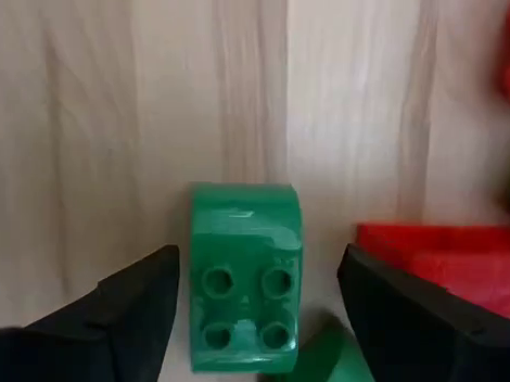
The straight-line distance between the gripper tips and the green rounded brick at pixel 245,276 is 0.7in.
